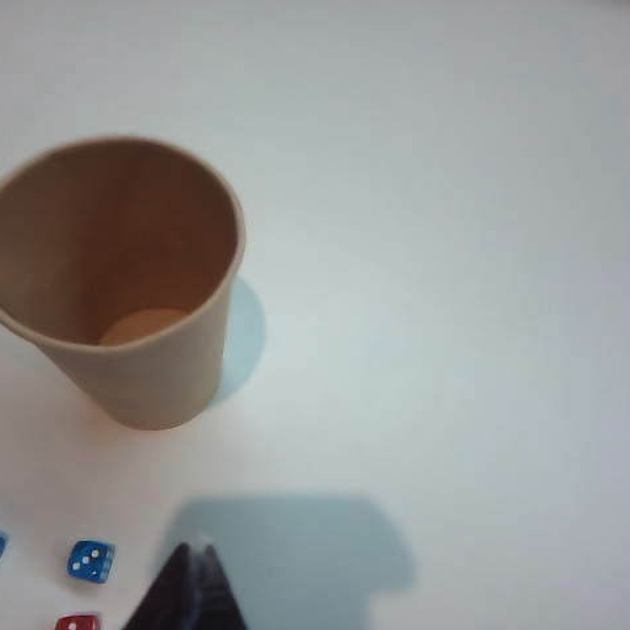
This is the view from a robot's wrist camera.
**To get the tan paper cup out of the picture by the longest sideways route, do I slide it left or right?**
right

**Would taping a card over the right half of the image leave the tan paper cup mostly uncovered?**
yes

